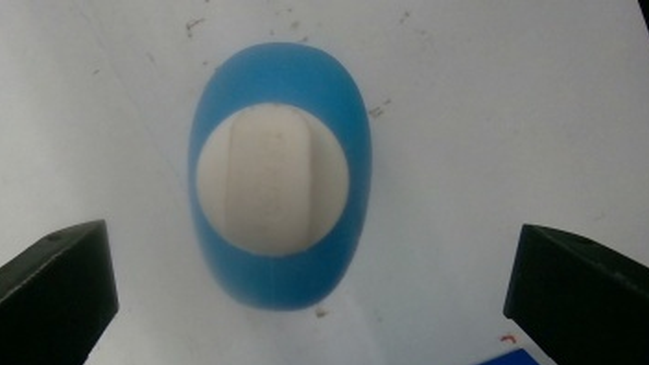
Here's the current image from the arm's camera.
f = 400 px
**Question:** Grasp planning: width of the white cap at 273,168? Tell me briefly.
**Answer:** Around 3.2 cm across.

